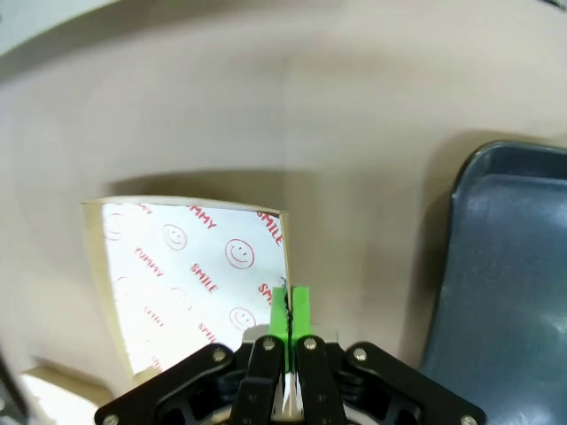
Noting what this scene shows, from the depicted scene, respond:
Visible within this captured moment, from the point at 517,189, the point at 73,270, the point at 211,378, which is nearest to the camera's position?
the point at 211,378

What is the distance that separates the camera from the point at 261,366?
0.298 ft

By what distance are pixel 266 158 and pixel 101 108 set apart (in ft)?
0.388

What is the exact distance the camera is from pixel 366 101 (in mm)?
162

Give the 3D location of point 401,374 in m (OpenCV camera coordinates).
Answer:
(0.035, 0.047, 0.084)

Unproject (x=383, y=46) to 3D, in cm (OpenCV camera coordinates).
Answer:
(5.4, -9.4, 15.2)

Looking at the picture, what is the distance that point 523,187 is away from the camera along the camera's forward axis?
15.7 cm

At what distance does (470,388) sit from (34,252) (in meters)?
0.381

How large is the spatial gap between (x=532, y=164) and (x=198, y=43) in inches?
8.04

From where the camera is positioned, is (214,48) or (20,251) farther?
(20,251)

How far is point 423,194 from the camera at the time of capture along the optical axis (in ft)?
0.562

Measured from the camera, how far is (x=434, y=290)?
18.6cm

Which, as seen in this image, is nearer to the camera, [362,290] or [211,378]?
[211,378]

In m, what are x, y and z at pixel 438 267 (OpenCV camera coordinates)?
(0.095, 0.030, 0.181)

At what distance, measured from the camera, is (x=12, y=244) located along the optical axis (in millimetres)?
224

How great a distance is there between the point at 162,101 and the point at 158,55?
1.18 inches

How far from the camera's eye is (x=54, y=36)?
0.169 meters

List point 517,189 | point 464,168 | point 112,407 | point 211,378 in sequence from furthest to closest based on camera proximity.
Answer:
point 517,189, point 464,168, point 211,378, point 112,407

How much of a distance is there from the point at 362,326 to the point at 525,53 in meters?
0.207

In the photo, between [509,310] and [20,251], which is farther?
[20,251]

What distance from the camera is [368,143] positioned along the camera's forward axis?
168mm

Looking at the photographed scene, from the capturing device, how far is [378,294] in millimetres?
191

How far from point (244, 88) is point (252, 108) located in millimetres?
12
